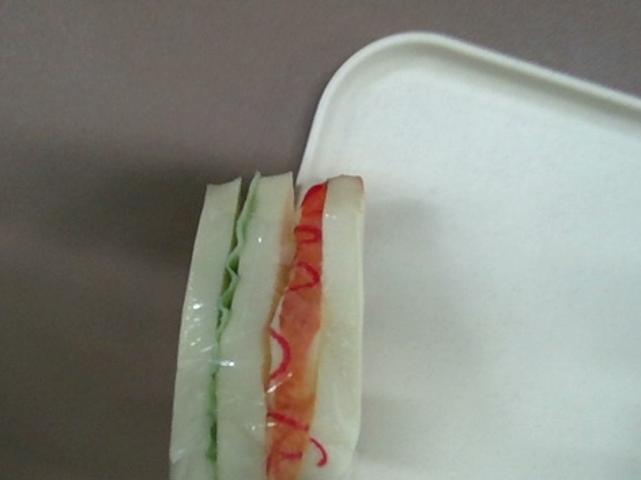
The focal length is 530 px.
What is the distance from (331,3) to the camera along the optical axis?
0.193m

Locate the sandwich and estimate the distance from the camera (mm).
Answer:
[268,397], 122 mm

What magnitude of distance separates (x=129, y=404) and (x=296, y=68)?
15.1 cm

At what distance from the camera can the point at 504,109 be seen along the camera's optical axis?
0.620 feet

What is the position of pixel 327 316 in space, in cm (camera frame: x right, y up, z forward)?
(0.2, -2.0, 13.7)

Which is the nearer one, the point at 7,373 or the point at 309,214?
the point at 309,214

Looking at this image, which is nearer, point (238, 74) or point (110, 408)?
point (238, 74)

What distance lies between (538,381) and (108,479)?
0.186 metres

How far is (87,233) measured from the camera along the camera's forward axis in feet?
0.695

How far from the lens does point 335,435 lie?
0.401 ft

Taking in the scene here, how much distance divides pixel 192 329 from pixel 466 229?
10.7cm

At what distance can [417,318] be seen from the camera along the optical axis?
0.198 meters

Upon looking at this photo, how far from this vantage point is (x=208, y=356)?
0.131 m

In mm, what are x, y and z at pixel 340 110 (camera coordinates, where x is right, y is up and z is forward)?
(7, 46, 194)

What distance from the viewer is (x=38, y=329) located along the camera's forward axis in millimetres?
219

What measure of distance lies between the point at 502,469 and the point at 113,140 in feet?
0.657

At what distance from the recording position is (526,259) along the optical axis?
193 mm
